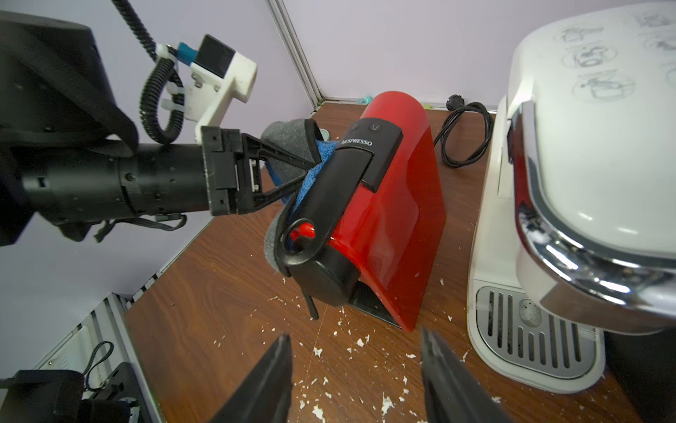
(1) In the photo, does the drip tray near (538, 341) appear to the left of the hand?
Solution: no
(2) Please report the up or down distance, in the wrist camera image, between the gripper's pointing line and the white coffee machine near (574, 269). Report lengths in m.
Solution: up: 0.026 metres
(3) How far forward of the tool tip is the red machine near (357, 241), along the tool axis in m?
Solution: approx. 0.087 metres
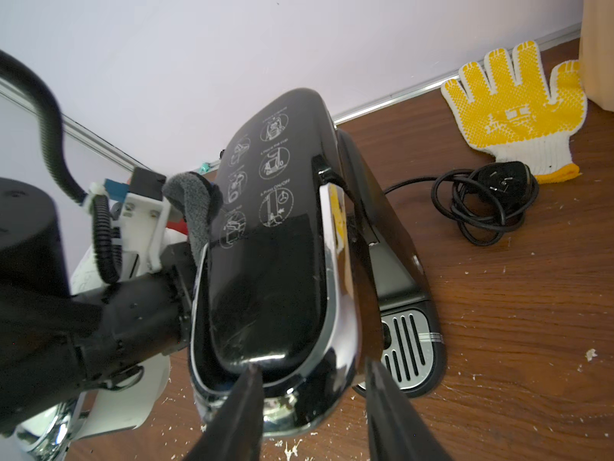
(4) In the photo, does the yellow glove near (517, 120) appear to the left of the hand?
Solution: no
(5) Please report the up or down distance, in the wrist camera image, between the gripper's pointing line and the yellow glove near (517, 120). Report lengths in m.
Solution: up: 0.060 metres
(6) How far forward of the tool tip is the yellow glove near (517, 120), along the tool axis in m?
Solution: approx. 0.286 metres
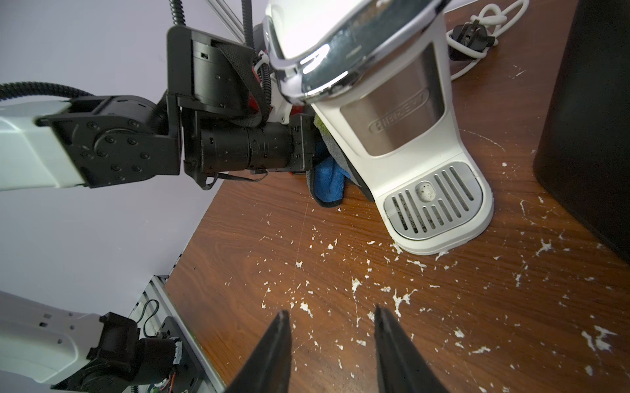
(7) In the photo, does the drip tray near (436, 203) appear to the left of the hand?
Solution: no
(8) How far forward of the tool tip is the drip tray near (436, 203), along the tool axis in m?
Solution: approx. 0.152 metres
